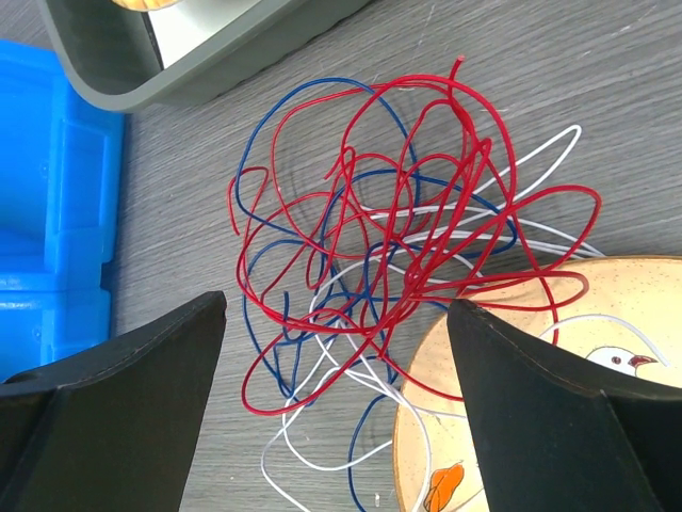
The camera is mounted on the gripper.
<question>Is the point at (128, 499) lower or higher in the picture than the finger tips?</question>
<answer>lower</answer>
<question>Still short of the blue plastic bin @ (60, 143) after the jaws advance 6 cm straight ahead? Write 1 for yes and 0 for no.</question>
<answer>1</answer>
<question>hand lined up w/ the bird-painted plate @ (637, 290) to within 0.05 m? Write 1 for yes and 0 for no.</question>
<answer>0</answer>
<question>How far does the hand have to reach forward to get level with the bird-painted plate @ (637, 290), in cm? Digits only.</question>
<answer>1.3</answer>
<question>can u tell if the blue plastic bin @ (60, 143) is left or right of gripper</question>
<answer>left</answer>
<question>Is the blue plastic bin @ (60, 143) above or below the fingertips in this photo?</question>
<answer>above</answer>
